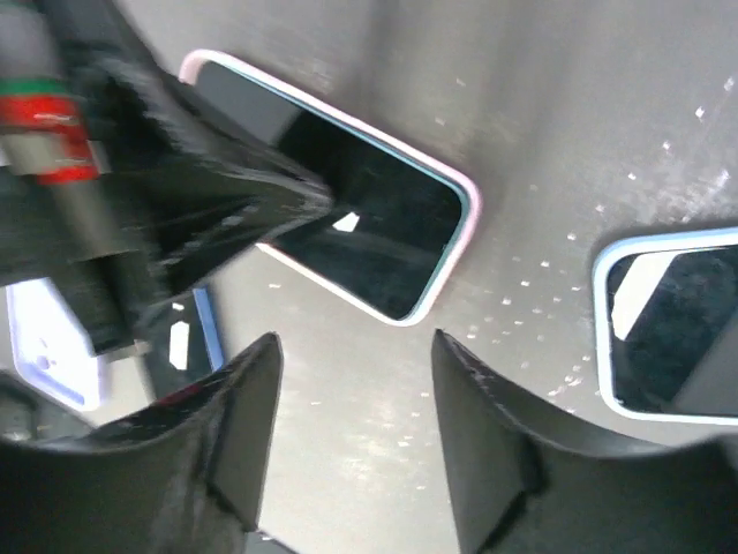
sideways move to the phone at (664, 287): Right: 4.4 in.
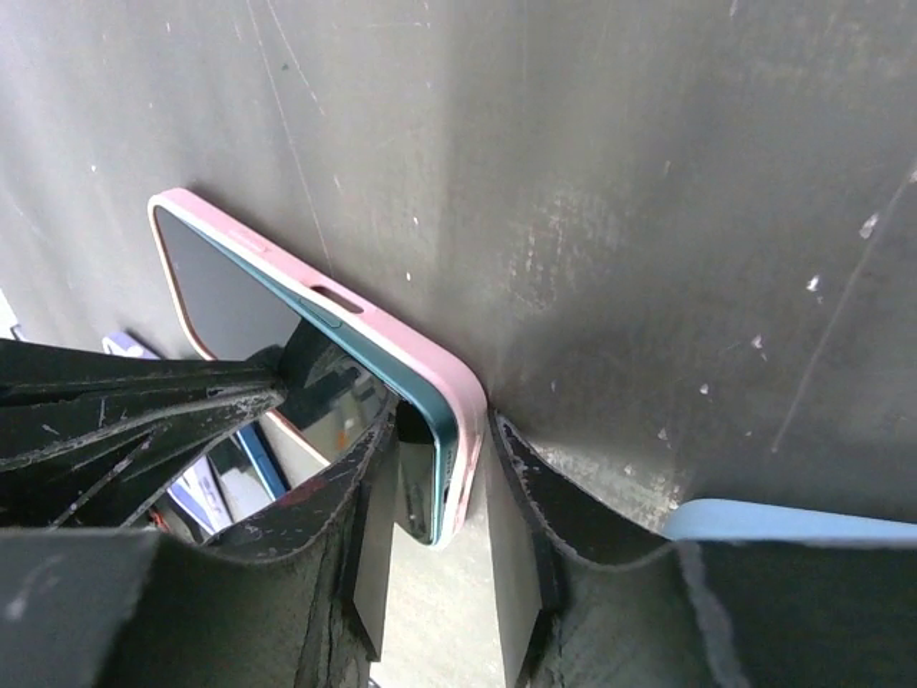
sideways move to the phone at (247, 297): Left: 2.6 in.
